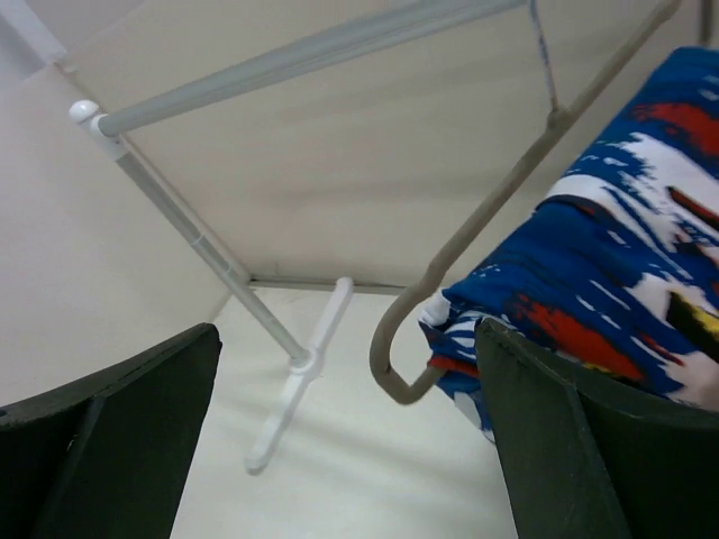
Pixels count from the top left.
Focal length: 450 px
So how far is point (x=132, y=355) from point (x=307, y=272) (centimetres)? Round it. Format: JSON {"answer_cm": 38}
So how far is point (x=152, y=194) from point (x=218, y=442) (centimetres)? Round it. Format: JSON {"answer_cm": 45}
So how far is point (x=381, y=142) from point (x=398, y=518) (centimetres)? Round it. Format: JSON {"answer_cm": 48}
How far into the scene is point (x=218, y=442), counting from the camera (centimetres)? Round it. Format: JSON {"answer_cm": 75}
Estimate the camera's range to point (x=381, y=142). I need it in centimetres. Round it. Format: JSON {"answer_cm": 59}
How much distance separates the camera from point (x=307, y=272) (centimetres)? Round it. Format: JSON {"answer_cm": 93}
